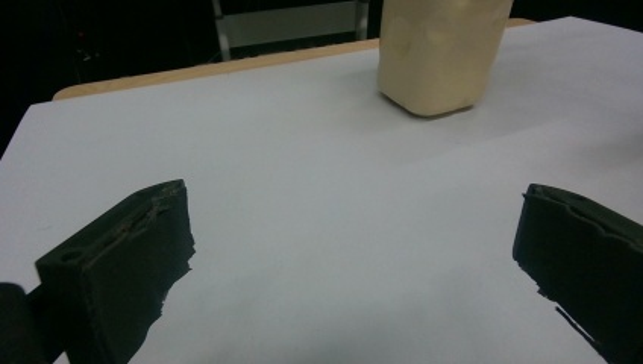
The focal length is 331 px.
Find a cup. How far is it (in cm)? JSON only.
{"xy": [440, 52], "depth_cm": 25.4}
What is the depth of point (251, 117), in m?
0.31
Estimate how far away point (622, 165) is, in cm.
24.4
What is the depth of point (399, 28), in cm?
27.4
